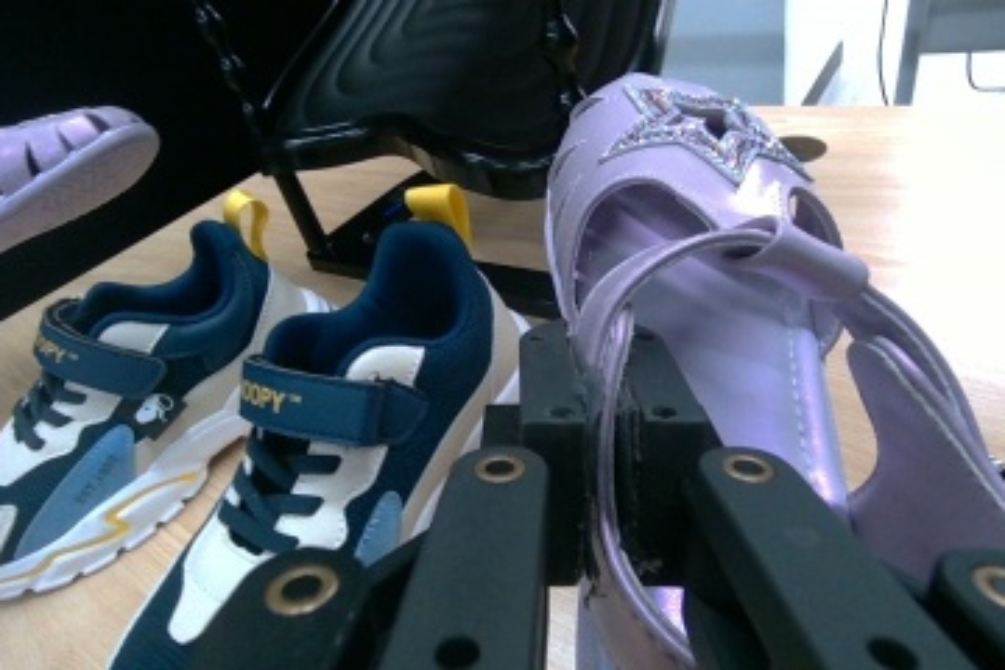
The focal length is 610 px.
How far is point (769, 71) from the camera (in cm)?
162.3
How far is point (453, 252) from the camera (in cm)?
24.0
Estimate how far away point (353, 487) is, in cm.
20.2
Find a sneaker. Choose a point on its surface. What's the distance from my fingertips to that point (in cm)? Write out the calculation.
Where the fingertips would meet: at (582, 369), depth ≈ 11.2 cm
Sneaker: at (90, 467), depth ≈ 27.2 cm
Forward = object depth - fingertip depth = 27.2 - 11.2 = 16.0 cm
Right of the fingertips ≈ -20.9 cm
Down from the fingertips ≈ 5.4 cm
Straight-line distance = √(forward² + right² + down²) = √(16.0² + (-20.9)² + 5.4²) = 26.9 cm
